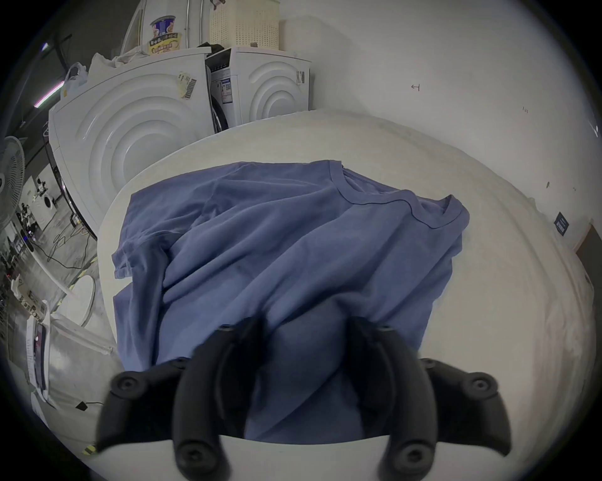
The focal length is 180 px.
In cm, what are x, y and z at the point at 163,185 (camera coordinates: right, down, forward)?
(-21.0, -8.5, 21.1)

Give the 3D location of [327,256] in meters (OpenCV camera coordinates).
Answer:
(0.021, 0.013, 0.143)

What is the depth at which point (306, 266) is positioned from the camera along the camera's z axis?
13.9 cm

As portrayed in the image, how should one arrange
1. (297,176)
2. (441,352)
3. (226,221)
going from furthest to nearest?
(297,176)
(226,221)
(441,352)

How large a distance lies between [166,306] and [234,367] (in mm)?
101

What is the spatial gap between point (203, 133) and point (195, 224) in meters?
0.554

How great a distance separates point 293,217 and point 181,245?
0.119 metres

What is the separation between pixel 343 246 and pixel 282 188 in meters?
0.116

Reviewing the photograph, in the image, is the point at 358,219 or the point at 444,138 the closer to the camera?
the point at 358,219

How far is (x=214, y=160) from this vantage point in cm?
28.2

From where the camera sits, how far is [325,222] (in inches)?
7.33

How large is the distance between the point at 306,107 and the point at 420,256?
1.112 meters

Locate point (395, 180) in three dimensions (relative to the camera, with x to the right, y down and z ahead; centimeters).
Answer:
(13.9, -8.9, 23.1)

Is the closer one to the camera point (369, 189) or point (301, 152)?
point (369, 189)

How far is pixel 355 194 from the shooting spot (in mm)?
211

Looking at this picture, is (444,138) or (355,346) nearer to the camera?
(355,346)

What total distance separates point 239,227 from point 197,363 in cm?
12.6

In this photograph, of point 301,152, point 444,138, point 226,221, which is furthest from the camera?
point 444,138

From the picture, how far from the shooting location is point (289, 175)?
214mm

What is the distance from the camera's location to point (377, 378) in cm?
6.8

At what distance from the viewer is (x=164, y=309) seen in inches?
4.83

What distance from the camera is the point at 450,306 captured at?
0.108 meters

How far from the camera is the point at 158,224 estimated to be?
0.169 meters
